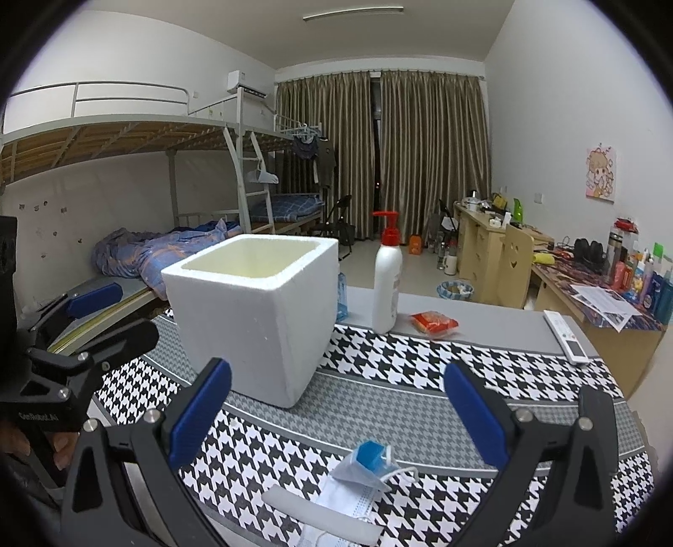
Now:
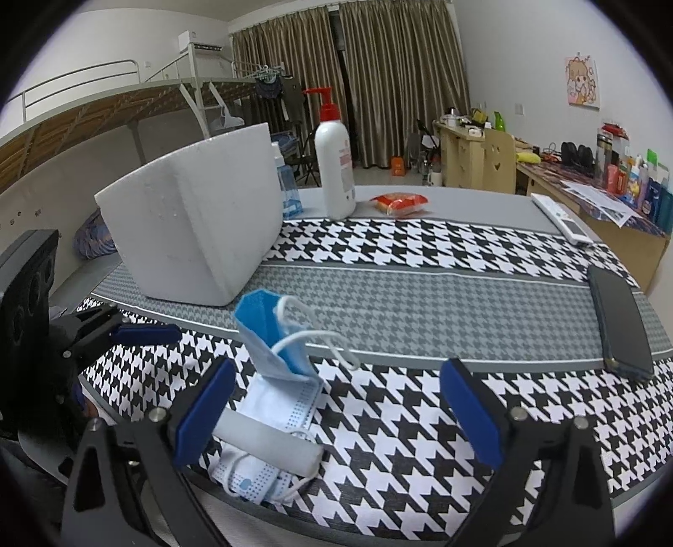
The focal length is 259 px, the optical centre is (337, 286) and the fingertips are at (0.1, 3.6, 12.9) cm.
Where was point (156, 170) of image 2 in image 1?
[255, 297]
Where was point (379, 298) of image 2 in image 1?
[418, 419]
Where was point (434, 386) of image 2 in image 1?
[454, 487]
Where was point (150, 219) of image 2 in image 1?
[238, 330]
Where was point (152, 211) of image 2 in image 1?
[240, 325]
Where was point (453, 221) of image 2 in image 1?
[477, 345]
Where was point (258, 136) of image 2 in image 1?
[331, 257]
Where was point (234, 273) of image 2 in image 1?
[299, 383]
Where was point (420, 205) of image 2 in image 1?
[452, 329]
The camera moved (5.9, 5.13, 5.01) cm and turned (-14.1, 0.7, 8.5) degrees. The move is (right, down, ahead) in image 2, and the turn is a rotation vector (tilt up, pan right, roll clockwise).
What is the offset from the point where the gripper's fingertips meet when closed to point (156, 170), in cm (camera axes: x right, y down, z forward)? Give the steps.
Same point in image 1: (255, 297)
Lens distortion: too large to triangulate
Estimated depth ≈ 13.3 cm
Right of the camera ≈ -12.6 cm
Down from the camera ≈ -8.1 cm
Offset = (right, down, depth) − fingertips = (-12.6, -8.1, 13.3) − (0.1, 3.6, 12.9) = (-12.7, -11.7, 0.4) cm
Is that point where the fingertips would close? no
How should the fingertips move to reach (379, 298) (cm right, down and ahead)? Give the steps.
Same point in image 1: (418, 419)
Lens distortion: too large to triangulate
Estimated depth ≈ 19.4 cm
Right of the camera = (x − centre x) × depth ÷ focal length = (379 − 337) × 19.4 ÷ 259 = 3.1 cm
Down from the camera = (y − centre y) × depth ÷ focal length = (298 − 286) × 19.4 ÷ 259 = 0.9 cm
Offset = (right, down, depth) − fingertips = (3.1, 0.9, 19.4) − (0.1, 3.6, 12.9) = (3.0, -2.7, 6.5) cm
Is that point where the fingertips would close? no
